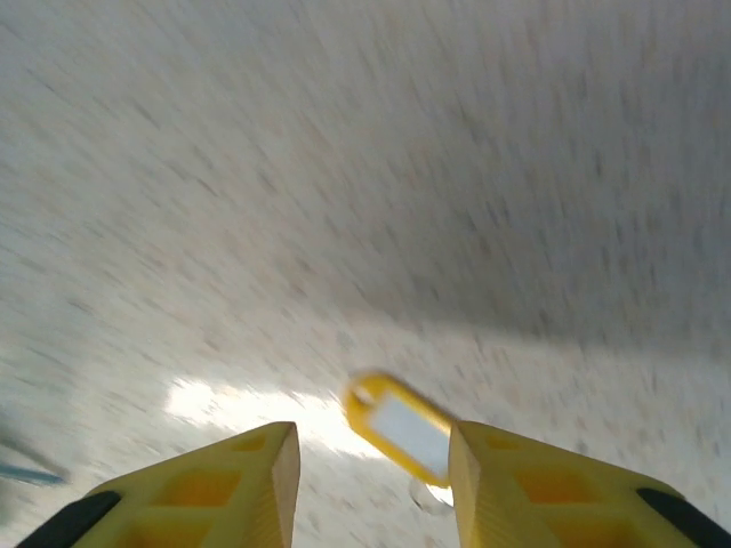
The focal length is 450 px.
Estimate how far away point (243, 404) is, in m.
0.158
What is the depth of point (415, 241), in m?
0.141
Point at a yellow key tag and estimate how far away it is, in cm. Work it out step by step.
Pixel: (386, 413)
Edges: (384, 455), (425, 398)
Span in the image = sqrt((425 - 384)^2 + (455 - 398)^2) = 70 px
Physical span: about 2.4 cm
Depth = focal length * physical span / span in the image = 450 * 2.4 / 70 = 15.4 cm
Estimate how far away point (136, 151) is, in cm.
15.3
